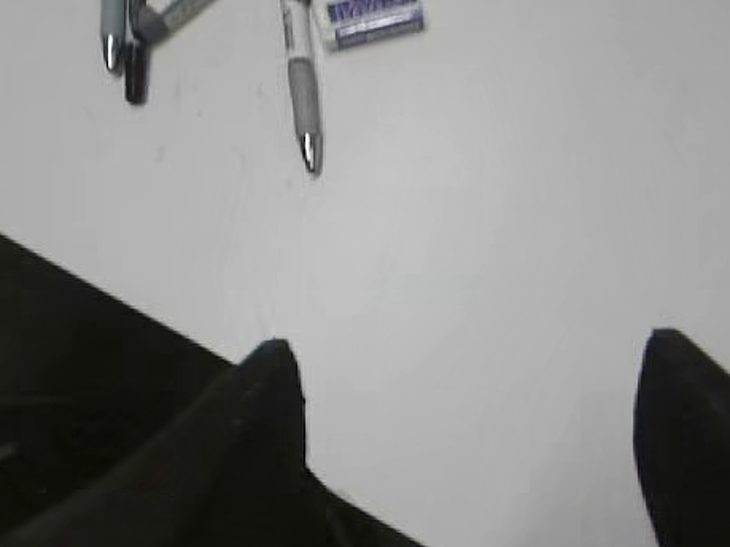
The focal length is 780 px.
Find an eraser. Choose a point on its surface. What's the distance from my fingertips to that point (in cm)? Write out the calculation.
Where the fingertips would meet: at (475, 398), depth ≈ 12.1 cm
Eraser: at (357, 21), depth ≈ 35.7 cm
Forward = object depth - fingertip depth = 35.7 - 12.1 = 23.6 cm
Right of the fingertips ≈ -5.6 cm
Down from the fingertips ≈ -12.3 cm
Straight-line distance = √(forward² + right² + down²) = √(23.6² + (-5.6)² + (-12.3)²) = 27.2 cm
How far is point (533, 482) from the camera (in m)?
0.30
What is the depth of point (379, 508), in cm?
30.0
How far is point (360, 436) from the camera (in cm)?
30.8
